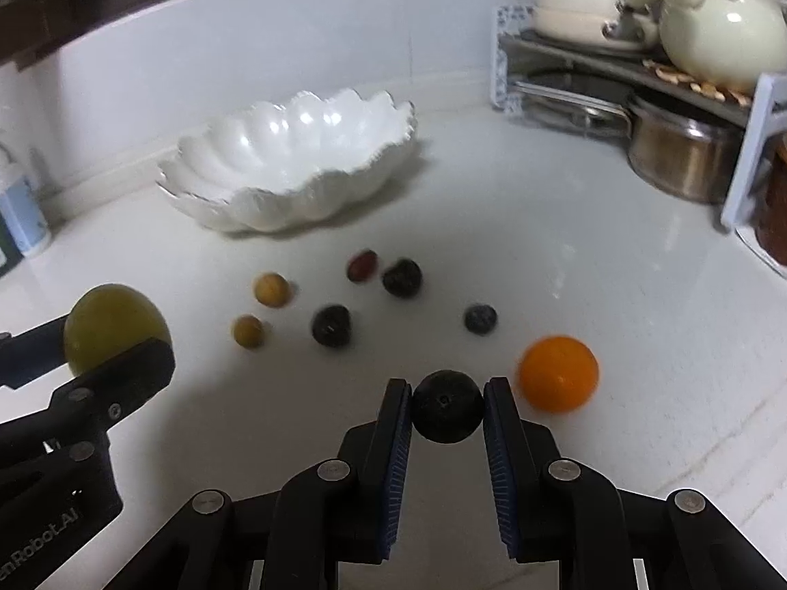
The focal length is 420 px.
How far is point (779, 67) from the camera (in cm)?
29.0
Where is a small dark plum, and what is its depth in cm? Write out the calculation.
Position in the image: (448, 407)
Edge pixels: (447, 369), (447, 443)
Size in the image = 443 - 369 = 74 px
True size ≈ 2.2 cm
Distance = focal length · true size / size in the image = 420 · 2.2 / 74 = 12.5 cm
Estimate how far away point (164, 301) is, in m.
0.302
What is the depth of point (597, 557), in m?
0.050
